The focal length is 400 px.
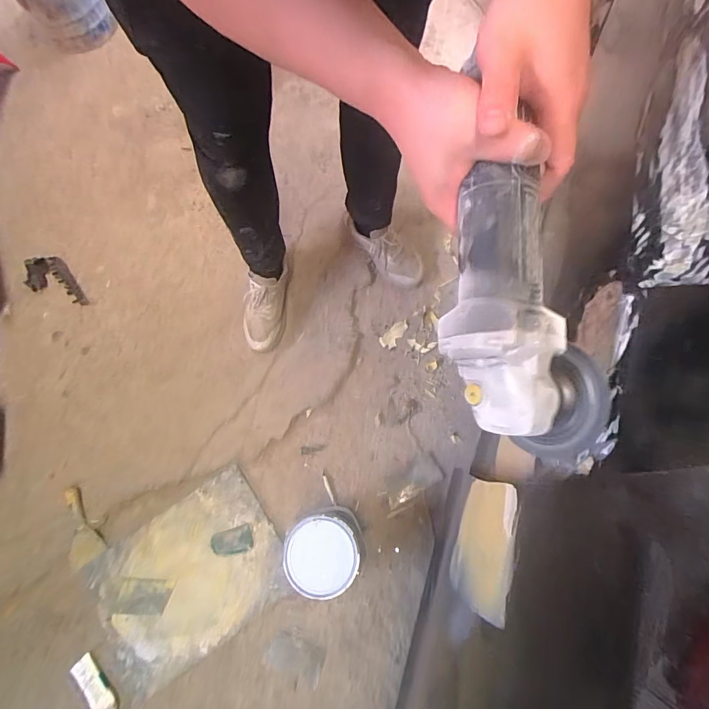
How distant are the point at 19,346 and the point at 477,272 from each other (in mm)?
1315

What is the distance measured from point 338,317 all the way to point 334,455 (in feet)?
1.212

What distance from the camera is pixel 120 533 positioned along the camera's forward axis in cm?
97.8

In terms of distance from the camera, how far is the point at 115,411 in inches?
41.41

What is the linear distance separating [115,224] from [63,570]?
3.112 feet

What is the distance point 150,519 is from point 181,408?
277mm

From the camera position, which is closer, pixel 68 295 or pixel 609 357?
pixel 609 357

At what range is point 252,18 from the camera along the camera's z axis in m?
0.300

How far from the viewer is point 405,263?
1081 mm

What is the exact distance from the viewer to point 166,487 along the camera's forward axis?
99.5cm

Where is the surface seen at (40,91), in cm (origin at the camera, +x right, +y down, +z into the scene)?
(-106.9, -89.4, 136.2)

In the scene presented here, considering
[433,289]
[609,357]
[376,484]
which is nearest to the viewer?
[609,357]

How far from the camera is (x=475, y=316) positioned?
0.264 m

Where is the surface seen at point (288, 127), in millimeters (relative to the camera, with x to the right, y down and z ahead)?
(-209, -715, 1261)

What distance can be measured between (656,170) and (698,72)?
83mm

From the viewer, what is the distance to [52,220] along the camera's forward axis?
1213 millimetres

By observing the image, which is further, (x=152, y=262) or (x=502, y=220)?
(x=152, y=262)

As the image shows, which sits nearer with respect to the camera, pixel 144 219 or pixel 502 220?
pixel 502 220

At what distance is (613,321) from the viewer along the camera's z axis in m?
0.320

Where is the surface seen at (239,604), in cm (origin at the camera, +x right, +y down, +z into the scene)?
(-26.7, 57.9, 92.9)

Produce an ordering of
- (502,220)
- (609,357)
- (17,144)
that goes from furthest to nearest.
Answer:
(17,144) > (609,357) > (502,220)

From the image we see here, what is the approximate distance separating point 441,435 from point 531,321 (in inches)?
31.38

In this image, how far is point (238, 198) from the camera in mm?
796
